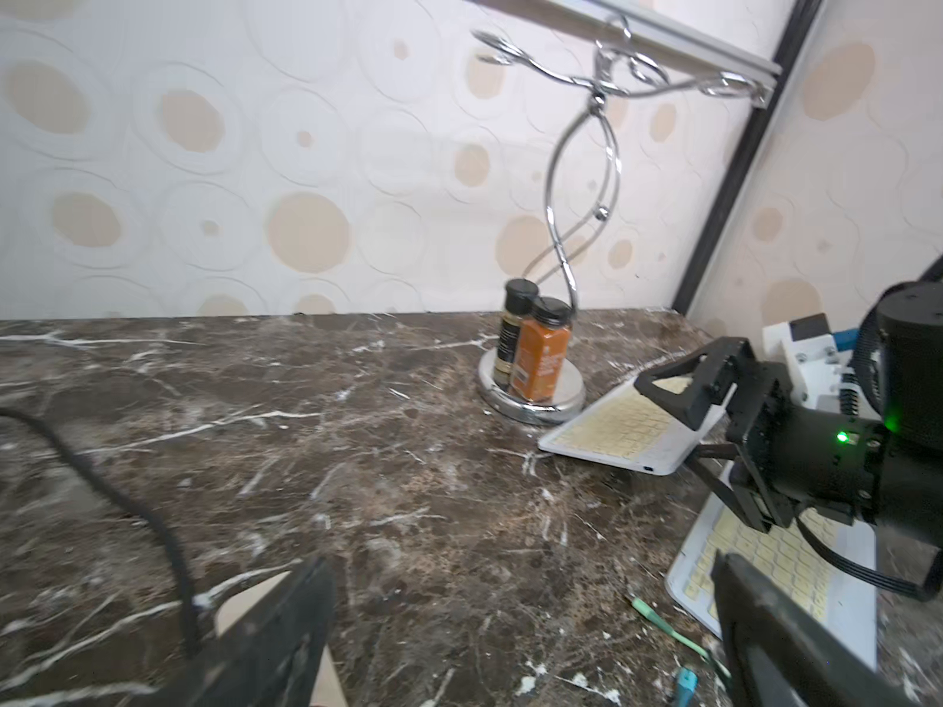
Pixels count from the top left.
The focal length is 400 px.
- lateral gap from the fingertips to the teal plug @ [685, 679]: Right 0.11 metres
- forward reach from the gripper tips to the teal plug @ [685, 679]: 0.09 metres
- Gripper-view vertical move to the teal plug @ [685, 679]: Down
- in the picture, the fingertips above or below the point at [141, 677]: Above
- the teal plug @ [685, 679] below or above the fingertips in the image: Below
